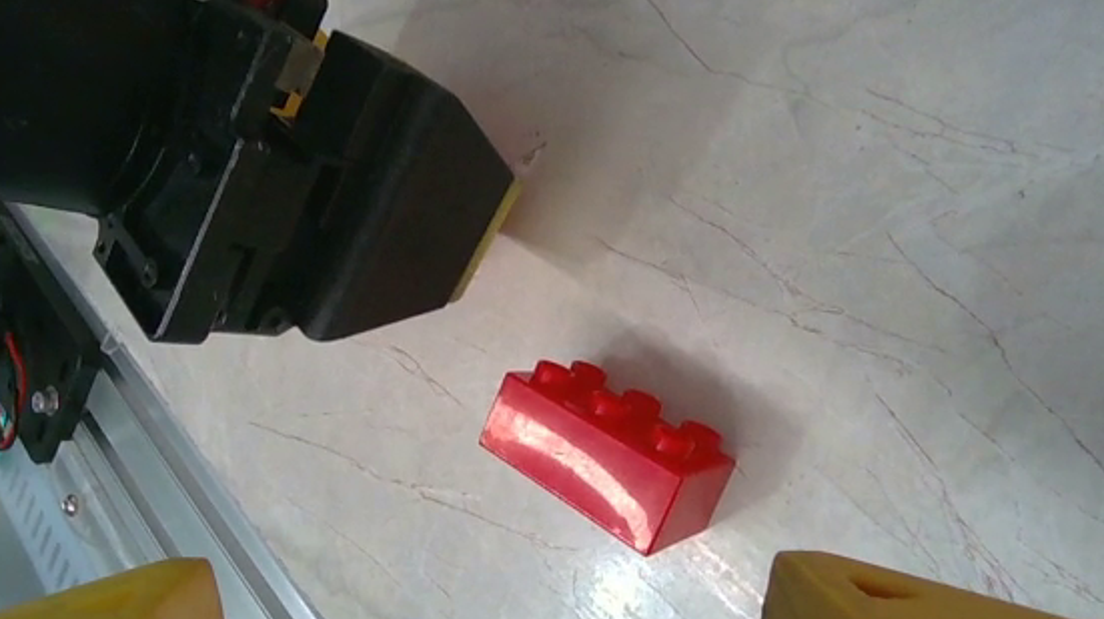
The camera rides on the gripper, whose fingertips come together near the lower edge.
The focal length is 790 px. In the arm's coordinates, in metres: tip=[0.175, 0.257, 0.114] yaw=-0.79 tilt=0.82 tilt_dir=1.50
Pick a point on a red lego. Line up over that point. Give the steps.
Red lego: at (644, 479)
Where the gripper would land: (757, 502)
Gap right in the picture ≈ -0.013 m
Gap up in the picture ≈ 0.008 m
Picture right, in the arm's axes = (cos(yaw), sin(yaw)) = (cos(-0.79), sin(-0.79)) = (0.704, -0.710)
Picture up, in the arm's axes = (-sin(yaw), cos(yaw)) = (0.710, 0.704)
Move = gap right × picture right + gap up × picture up = -0.013 × (0.704, -0.710) + 0.008 × (0.710, 0.704) = (-0.003, 0.015) m
New position = tip + move = (0.175, 0.257) + (-0.003, 0.015) = (0.172, 0.272) m
Length of the move = √((-0.003)² + 0.015²) = 0.015 m
Lined up before the move (within 0.02 m)? 0.015 < 0.02, so yes
